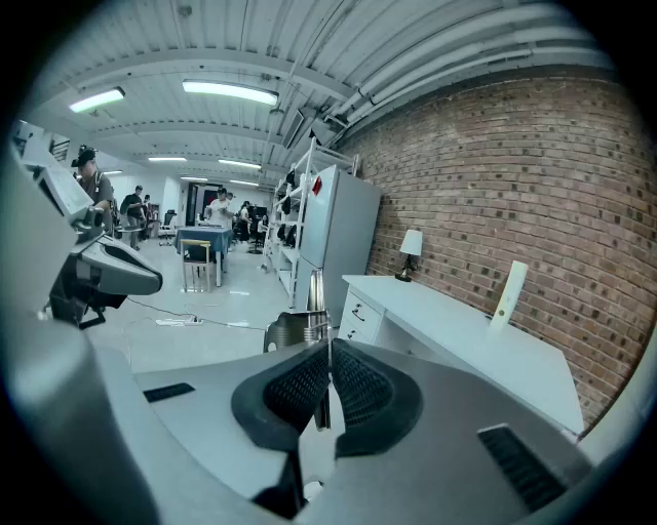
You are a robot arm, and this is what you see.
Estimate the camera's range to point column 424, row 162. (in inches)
Point column 424, row 162 sits about 41.0 inches away.
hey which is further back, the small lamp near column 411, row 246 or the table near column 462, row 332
Looks like the small lamp.
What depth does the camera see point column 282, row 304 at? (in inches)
About 74.6 inches.
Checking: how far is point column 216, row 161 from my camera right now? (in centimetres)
Roughly 361.3 centimetres from the viewpoint.
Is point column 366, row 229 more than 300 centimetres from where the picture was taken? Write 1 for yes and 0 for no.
0
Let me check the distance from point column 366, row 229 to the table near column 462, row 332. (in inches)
About 44.8 inches.
